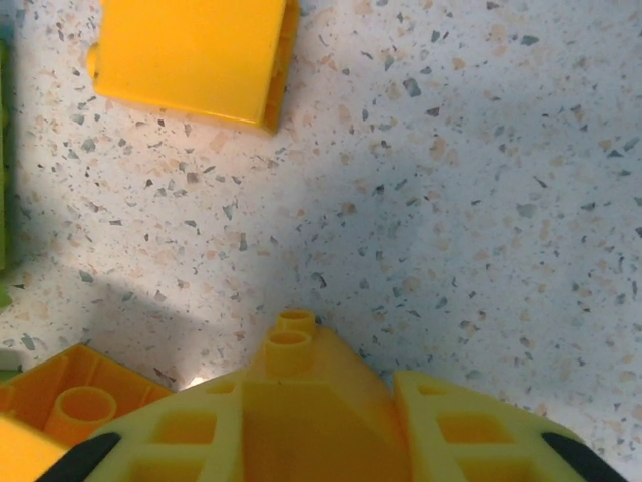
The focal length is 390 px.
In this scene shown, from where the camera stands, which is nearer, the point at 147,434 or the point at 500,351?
the point at 147,434

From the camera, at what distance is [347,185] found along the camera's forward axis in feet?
0.32

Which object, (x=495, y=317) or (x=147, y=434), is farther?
(x=495, y=317)

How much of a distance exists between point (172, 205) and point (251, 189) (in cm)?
2.1

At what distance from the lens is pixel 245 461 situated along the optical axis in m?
0.06

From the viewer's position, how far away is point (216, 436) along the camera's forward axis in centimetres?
6.3

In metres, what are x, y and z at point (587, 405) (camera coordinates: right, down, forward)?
(0.067, 0.041, 0.098)

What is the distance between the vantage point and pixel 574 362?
9.7 cm

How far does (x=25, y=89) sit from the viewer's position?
10.1cm

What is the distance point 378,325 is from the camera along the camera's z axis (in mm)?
101

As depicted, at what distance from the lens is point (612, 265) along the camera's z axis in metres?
0.09

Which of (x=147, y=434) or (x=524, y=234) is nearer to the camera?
(x=147, y=434)

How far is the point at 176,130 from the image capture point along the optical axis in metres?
0.10

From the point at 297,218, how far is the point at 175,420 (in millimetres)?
52

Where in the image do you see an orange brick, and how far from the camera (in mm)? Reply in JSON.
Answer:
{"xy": [292, 346], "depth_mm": 74}

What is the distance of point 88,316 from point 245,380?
6.3 centimetres

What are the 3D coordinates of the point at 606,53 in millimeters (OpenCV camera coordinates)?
(65, -44, 89)

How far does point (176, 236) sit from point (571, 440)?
0.09 meters
